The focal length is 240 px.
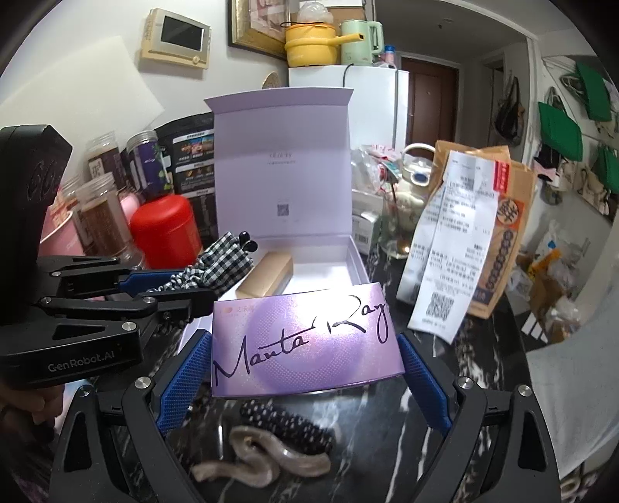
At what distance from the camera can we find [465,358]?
0.249m

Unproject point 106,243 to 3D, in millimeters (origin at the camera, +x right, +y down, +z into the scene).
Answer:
(-251, -27, 224)

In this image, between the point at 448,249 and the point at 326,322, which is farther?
the point at 448,249

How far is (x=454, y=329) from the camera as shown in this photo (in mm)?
262

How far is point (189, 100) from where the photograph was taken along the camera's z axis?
46.8 centimetres

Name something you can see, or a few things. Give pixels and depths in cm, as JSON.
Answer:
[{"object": "black marble countertop", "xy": [445, 348], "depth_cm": 26.7}]

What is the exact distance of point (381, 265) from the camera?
16.24 inches

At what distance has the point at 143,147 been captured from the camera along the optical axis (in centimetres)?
27.7

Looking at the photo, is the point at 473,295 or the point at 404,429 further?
the point at 473,295

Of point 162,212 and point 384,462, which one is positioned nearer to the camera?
point 384,462

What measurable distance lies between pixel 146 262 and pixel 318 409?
0.922 ft

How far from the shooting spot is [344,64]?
0.733 metres

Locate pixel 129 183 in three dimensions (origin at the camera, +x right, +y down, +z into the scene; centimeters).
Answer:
(-29.1, -13.4, 29.9)

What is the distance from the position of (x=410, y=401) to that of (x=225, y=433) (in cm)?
20.6

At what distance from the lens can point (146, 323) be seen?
9.1 centimetres

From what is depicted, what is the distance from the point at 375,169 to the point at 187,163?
37.2 centimetres

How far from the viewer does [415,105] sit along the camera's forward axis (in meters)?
2.686

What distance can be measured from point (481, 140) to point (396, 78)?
2.444m
